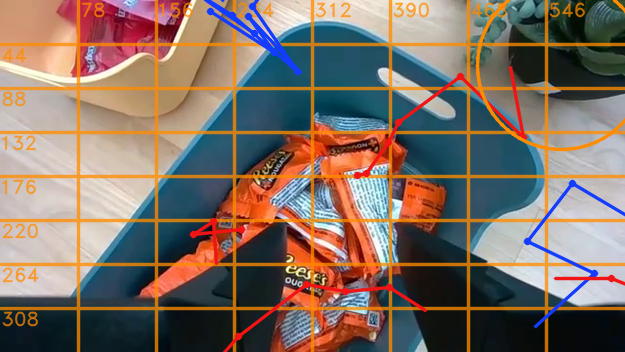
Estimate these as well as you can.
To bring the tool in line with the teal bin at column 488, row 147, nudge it right.
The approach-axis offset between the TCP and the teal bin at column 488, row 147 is 58 millimeters.
